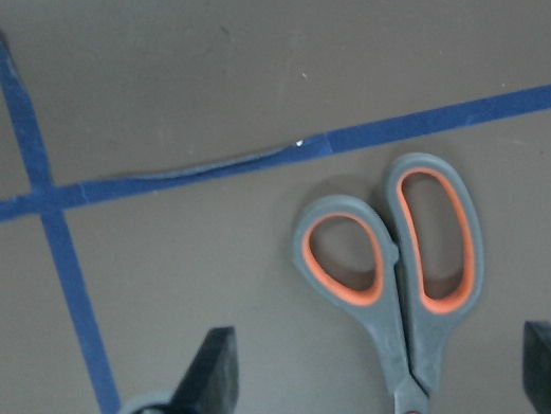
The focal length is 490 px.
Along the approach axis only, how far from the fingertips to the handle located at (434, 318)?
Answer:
5.4 centimeters.
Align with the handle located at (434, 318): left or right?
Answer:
Right.
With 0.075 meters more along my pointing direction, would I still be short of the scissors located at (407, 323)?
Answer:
No.
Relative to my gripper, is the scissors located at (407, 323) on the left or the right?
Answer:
Right.
